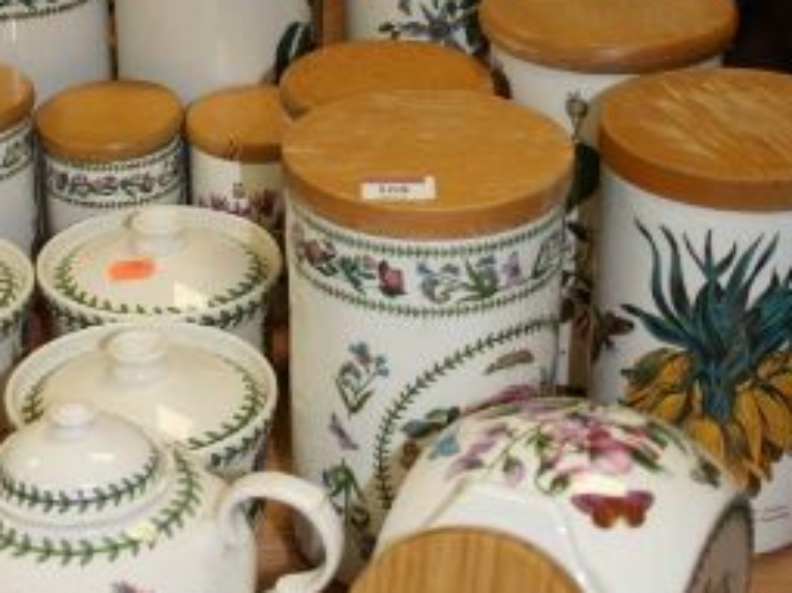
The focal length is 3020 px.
Question: the depth at the wooden lid at (417,147) in feet? Roughly is fine. Format: JSON
Answer: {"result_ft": 4}

Question: Which one's further back, the white teapot or the spot at pixel (430,26)? Format: JSON
Answer: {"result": "spot at pixel (430,26)"}

Question: Can you tell how far the tall cylindrical canister at (414,284) is from the camera in feet? Roughly is fine. Format: JSON
Answer: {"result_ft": 4}

Question: Judge whether the spot at pixel (756,128) lies more than 7 ft away from the camera. Format: JSON
Answer: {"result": false}

Question: what is distance of the spot at pixel (470,451) to the camera
In feet, please. Roughly is fine. Format: JSON
Answer: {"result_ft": 4}

Question: Give me the depth of the spot at pixel (753,184). In feet, please. Roughly is fine. Format: JSON
Answer: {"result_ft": 4}

